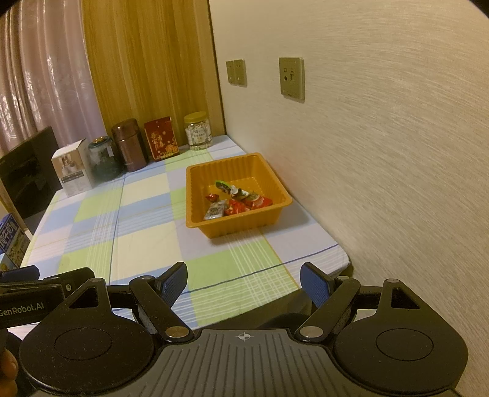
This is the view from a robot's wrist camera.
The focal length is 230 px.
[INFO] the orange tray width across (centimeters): 21.3
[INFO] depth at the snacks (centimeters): 54.0
